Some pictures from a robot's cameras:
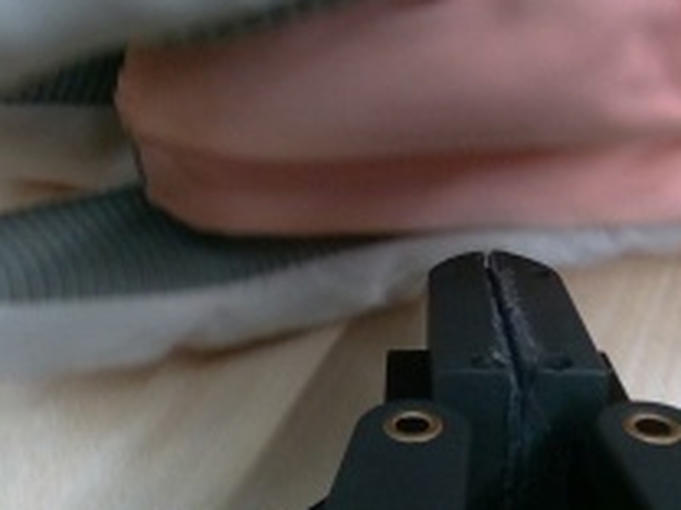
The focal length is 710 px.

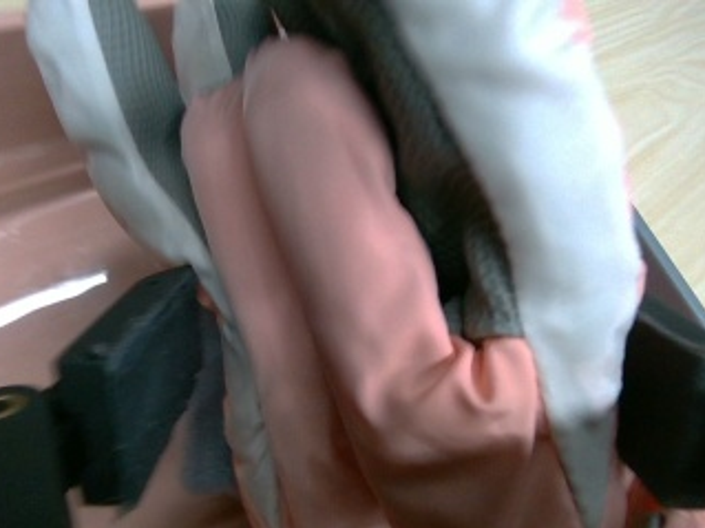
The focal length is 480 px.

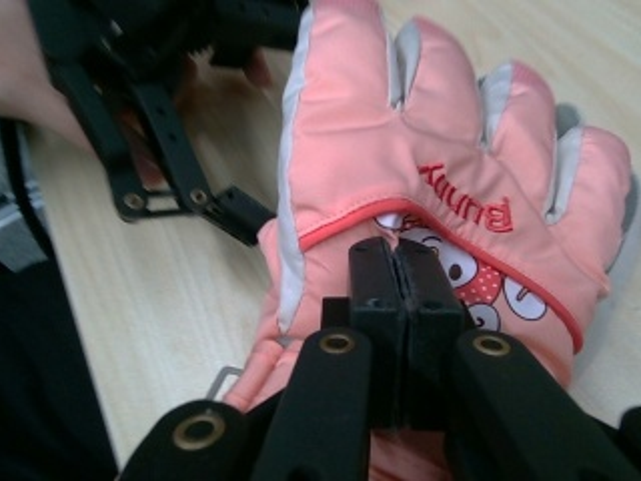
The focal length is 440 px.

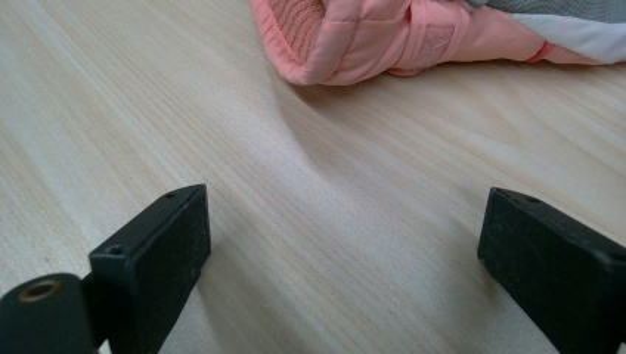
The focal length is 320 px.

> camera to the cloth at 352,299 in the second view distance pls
The depth is 0.066m.
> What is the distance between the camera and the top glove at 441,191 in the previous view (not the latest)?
I'd say 0.115m.
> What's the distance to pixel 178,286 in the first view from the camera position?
Roughly 0.105m.
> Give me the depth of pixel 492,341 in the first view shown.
0.080m, roughly.
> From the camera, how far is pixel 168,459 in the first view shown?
Maybe 0.119m.
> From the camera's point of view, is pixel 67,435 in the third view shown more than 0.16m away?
yep
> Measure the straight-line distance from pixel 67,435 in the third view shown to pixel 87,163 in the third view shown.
Straight line: 0.163m.
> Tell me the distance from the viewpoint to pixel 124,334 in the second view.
Somewhere near 0.067m.
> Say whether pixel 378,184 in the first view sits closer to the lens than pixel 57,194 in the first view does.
yep
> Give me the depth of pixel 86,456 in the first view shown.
0.119m.
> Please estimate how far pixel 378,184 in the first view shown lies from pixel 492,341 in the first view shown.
It comes to 0.034m.
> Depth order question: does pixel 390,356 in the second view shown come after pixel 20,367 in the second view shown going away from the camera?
nope
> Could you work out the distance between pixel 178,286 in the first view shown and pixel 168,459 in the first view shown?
Estimated: 0.032m.
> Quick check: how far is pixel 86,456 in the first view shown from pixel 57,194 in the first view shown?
Straight line: 0.049m.
